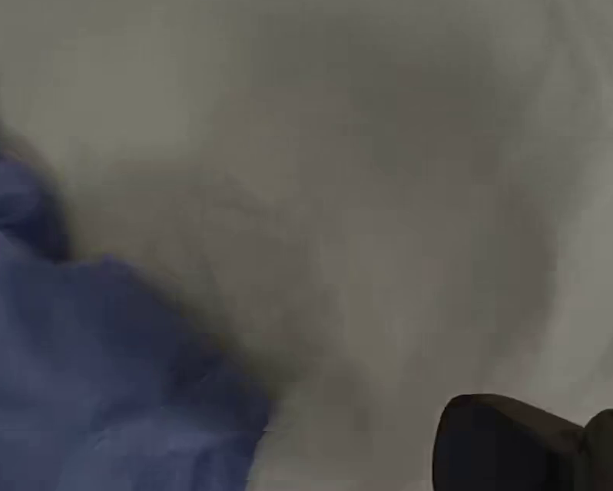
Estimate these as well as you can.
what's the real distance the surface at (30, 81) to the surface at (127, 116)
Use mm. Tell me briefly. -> Roughly 65 mm in a straight line.
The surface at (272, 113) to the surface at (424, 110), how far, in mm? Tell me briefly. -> Roughly 51 mm in a straight line.
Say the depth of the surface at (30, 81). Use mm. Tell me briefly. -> 163 mm, roughly.
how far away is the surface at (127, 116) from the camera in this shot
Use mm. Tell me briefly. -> Estimated at 151 mm.
